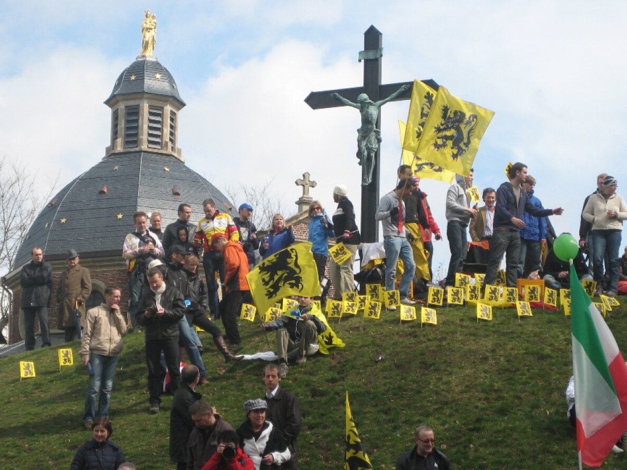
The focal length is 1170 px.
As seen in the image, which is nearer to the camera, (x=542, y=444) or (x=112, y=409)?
(x=542, y=444)

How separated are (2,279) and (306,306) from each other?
3722 cm

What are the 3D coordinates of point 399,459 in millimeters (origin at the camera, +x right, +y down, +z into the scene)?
(829, 2169, 11297)

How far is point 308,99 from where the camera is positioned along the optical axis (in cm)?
2317

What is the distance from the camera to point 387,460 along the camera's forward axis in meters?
13.2

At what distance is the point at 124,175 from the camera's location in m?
58.3

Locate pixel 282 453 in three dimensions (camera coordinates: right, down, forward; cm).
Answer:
(-31, 215, 1149)

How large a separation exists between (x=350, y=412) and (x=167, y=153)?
52353 millimetres

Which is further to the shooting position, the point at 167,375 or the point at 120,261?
the point at 120,261

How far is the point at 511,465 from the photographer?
1262 centimetres

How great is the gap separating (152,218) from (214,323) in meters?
3.27

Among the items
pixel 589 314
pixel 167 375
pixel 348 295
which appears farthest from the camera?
pixel 348 295

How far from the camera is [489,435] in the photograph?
13.4 m

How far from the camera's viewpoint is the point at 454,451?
516 inches

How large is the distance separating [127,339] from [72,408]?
302cm

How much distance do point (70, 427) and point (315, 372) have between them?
334 centimetres

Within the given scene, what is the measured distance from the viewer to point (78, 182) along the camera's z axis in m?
57.3

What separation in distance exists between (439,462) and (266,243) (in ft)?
28.1

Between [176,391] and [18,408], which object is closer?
[176,391]

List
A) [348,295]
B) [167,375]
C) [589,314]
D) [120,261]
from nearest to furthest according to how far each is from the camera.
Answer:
[589,314]
[167,375]
[348,295]
[120,261]

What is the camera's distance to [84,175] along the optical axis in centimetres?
5837

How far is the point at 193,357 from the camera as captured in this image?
51.9 ft

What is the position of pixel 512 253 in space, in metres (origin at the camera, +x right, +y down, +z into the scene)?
(3.08, 0.29, 18.02)
